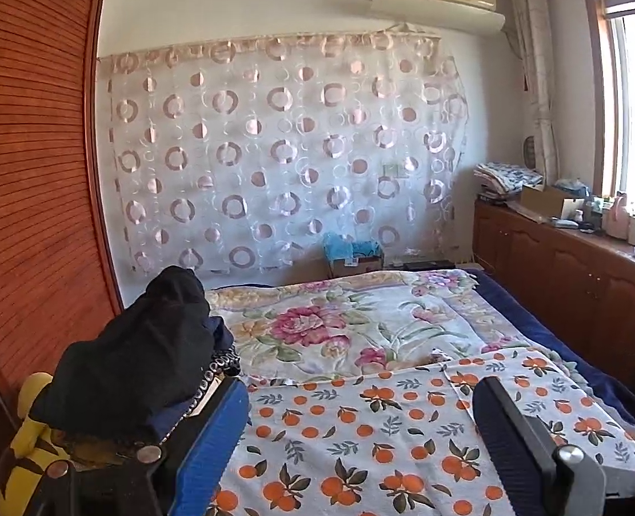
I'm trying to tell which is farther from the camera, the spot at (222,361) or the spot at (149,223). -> The spot at (149,223).
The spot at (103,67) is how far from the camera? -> 1.62 m.
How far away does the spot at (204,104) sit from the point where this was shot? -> 1.80 m.
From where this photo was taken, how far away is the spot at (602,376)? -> 0.72 m.
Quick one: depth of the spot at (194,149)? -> 1.88 m.
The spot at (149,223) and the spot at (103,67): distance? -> 1.05 m.
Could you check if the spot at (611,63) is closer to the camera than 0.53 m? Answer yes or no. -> No.
